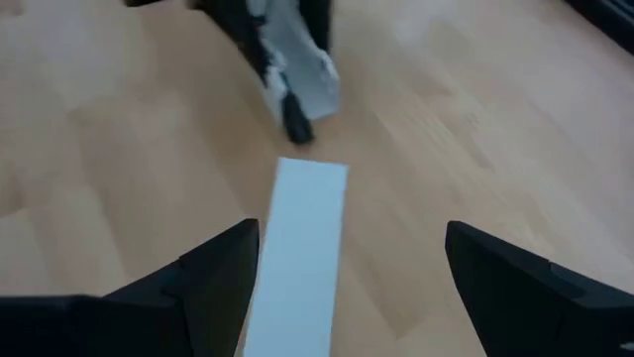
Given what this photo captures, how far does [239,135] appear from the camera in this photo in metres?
0.26

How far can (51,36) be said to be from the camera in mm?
301

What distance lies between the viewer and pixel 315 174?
245mm

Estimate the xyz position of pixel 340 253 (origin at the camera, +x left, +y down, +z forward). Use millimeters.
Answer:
(-15, 50, 219)

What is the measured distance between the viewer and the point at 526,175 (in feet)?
0.80

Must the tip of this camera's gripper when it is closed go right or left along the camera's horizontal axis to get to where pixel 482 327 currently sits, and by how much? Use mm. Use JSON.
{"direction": "right", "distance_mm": 33}

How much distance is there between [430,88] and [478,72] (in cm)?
5.0

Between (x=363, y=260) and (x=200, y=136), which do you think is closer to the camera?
(x=363, y=260)

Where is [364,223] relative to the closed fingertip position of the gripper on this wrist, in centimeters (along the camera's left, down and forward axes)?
(-2.1, 1.3, 11.8)

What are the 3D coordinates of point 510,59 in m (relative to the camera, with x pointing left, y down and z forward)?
(-0.176, -0.109, 0.295)

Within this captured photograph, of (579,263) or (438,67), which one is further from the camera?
(438,67)

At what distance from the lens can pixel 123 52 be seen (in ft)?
0.97

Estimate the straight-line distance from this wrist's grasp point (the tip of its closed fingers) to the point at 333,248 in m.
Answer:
0.12

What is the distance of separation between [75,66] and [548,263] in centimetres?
36.6

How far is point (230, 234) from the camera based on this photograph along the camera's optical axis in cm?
9.2

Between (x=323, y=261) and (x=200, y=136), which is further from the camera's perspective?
(x=200, y=136)

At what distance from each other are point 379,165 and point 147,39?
9.80 inches

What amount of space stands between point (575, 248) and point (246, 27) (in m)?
0.27

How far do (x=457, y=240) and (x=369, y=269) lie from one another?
0.12 meters

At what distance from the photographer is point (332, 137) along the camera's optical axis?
0.26 m

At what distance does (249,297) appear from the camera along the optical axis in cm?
9.6

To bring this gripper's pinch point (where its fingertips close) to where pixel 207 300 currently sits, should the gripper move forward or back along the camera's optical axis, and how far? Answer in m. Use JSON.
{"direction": "back", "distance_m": 0.040}

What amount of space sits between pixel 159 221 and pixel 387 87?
21.1 cm

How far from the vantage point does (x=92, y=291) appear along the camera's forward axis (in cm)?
20.8

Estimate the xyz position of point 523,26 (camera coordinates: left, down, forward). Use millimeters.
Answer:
(-201, -150, 314)
